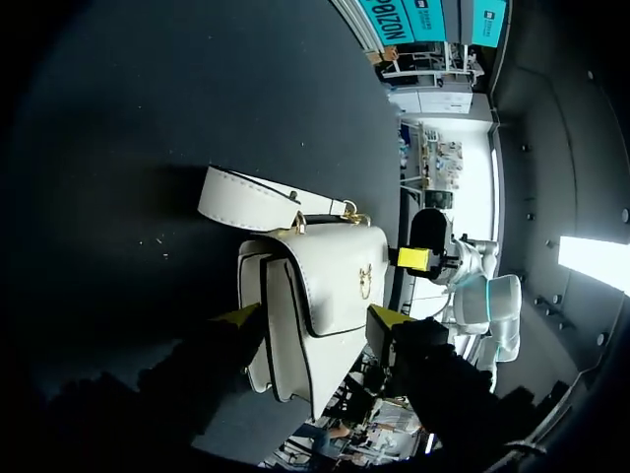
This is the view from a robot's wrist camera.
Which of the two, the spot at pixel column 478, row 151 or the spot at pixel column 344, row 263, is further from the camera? spot at pixel column 478, row 151
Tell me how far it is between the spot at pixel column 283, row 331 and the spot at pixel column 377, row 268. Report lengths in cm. 14.5
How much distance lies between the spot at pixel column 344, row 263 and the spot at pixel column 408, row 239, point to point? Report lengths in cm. 103.0
